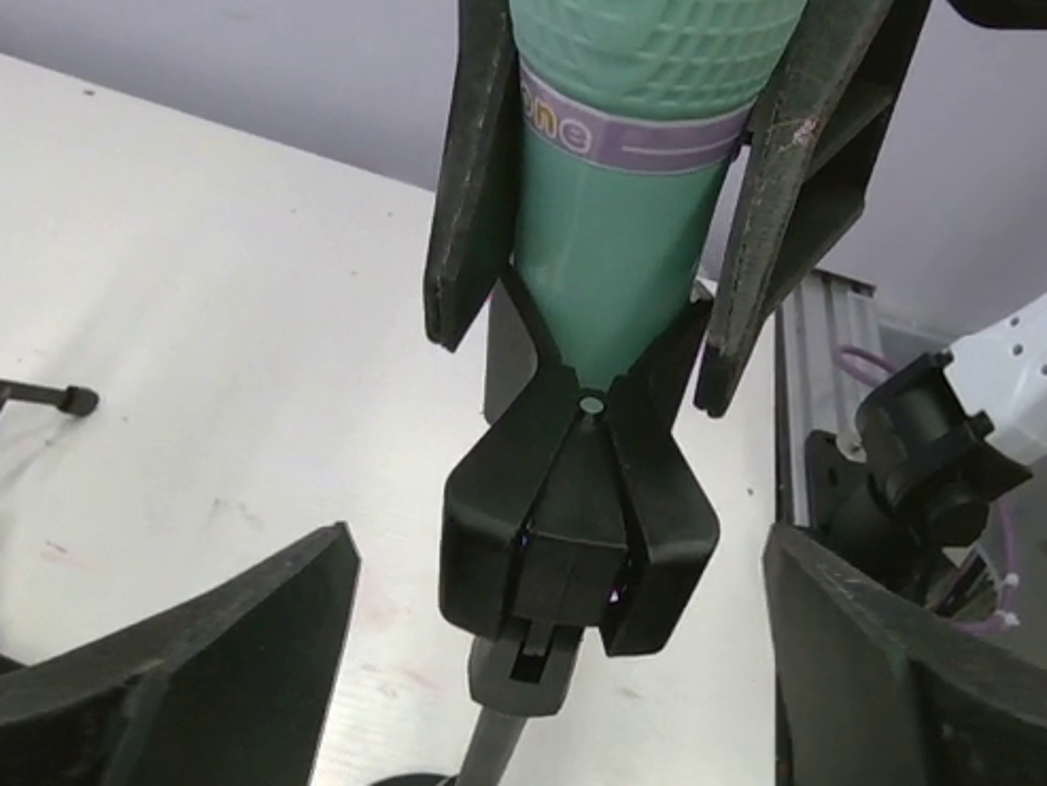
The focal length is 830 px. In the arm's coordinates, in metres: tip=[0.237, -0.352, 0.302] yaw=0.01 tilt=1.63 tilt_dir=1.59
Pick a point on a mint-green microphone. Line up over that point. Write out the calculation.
Mint-green microphone: at (653, 32)
Spot straight below the gripper: (558, 552)
Error right in the picture ≈ -0.007 m, ignoring height (the point only appears right of the landing spot because of the viewpoint)
Error up in the picture ≈ 0.018 m
Picture right, in the arm's axes = (cos(yaw), sin(yaw)) = (cos(0.01), sin(0.01)) = (1.000, 0.010)
Picture up, in the arm's axes = (-sin(yaw), cos(yaw)) = (-0.010, 1.000)
Move = error right * picture right + error up * picture up = -0.007 * (1.000, 0.010) + 0.018 * (-0.010, 1.000) = (-0.007, 0.018) m
Goal = tip + move = (0.237, -0.352) + (-0.007, 0.018) = (0.230, -0.334) m
Distance to move = sqrt((-0.007)^2 + 0.018^2) = 0.019 m
Lined up before moving (within 0.02 m)? 0.019 < 0.02, so yes
